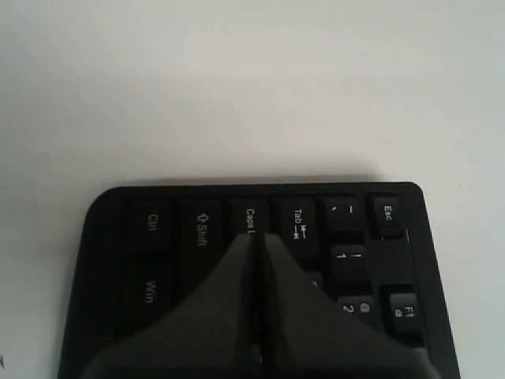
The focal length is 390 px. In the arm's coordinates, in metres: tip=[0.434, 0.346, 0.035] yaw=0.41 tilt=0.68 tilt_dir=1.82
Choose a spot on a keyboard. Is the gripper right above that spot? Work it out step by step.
Keyboard: pixel (153, 241)
Going straight down, the gripper lands at: (239, 286)
Gap right in the image ≈ -0.035 m
Gap up in the image ≈ 0.015 m
Image right, in the arm's axes = (cos(yaw), sin(yaw)) = (cos(0.41), sin(0.41)) = (0.917, 0.399)
Image up, in the arm's axes = (-sin(yaw), cos(yaw)) = (-0.399, 0.917)
Move = gap right × image right + gap up × image up = -0.035 × (0.917, 0.399) + 0.015 × (-0.399, 0.917) = (-0.038, 0.000) m
Target = tip + move = (0.434, 0.346) + (-0.038, 0.000) = (0.396, 0.346) m
Length of the move = √((-0.038)² + 0.000²) = 0.038 m
Lined up (within 0.02 m)? 0.038 ≥ 0.02, so no
